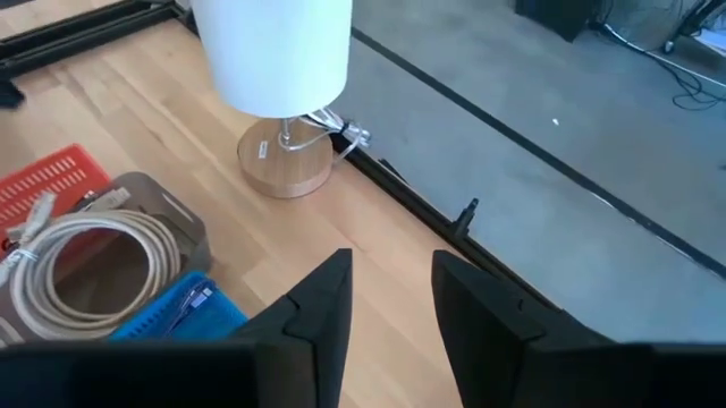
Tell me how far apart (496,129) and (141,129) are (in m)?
1.689

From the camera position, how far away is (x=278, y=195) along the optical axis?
1.748 ft

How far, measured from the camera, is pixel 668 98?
2.195m

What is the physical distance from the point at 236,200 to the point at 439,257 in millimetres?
475

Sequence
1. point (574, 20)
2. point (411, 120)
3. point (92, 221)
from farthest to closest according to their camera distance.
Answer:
1. point (574, 20)
2. point (411, 120)
3. point (92, 221)

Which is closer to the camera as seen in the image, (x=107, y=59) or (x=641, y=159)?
(x=107, y=59)

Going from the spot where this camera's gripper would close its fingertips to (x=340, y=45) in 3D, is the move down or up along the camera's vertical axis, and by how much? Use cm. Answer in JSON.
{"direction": "up", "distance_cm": 17.6}

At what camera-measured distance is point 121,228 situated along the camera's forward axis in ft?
1.297

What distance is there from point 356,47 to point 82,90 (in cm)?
174.1

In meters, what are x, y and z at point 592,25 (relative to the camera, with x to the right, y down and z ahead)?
(1.514, -1.157, 2.389)

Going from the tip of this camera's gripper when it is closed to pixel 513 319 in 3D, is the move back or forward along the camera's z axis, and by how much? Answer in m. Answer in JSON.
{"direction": "back", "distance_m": 0.043}

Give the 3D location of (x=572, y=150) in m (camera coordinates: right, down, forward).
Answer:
(1.075, -0.266, 1.868)

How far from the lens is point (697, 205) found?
176.2 cm

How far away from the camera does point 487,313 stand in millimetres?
71

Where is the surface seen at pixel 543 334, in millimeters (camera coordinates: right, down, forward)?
(30, 22, 60)

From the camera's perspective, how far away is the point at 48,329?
0.368 meters

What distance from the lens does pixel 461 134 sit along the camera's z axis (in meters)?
1.835

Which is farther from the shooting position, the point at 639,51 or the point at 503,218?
the point at 639,51

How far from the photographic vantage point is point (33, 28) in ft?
2.188

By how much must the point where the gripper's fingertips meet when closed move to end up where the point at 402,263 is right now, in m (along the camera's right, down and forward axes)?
(0.046, 0.066, 0.400)

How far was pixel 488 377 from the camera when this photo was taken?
0.072 m

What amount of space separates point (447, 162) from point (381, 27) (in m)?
1.075

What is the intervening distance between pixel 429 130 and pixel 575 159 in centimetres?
75.1

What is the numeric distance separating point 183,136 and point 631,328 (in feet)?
5.416

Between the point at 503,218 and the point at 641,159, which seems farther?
the point at 641,159

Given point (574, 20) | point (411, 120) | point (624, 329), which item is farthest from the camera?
point (574, 20)

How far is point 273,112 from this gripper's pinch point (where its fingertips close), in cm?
31.9
